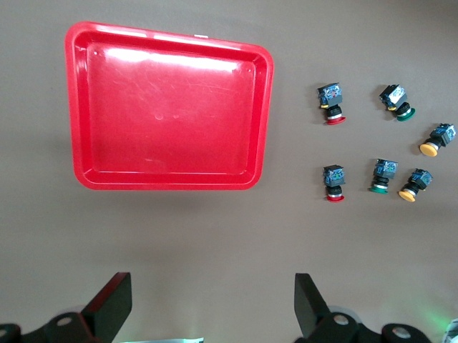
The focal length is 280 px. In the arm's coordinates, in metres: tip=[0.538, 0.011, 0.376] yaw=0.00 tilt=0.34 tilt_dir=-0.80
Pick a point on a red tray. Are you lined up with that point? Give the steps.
Red tray: pixel (169, 108)
Where the gripper would land: (176, 144)
Offset right in the image: about -0.006 m
Offset up in the image: about 0.066 m
Image right, in the arm's axes = (cos(yaw), sin(yaw)) = (cos(0.00), sin(0.00)) = (1.000, 0.000)
Image up, in the arm's axes = (-sin(yaw), cos(yaw)) = (0.000, 1.000)
Move = offset right * image right + offset up * image up = -0.006 * (1.000, 0.000) + 0.066 * (0.000, 1.000) = (-0.006, 0.066) m
New position = tip + move = (0.538, 0.011) + (-0.006, 0.066) = (0.532, 0.077) m
Length of the move = sqrt((-0.006)^2 + 0.066^2) = 0.066 m
Lined up (within 0.02 m)? 0.066 >= 0.02, so no
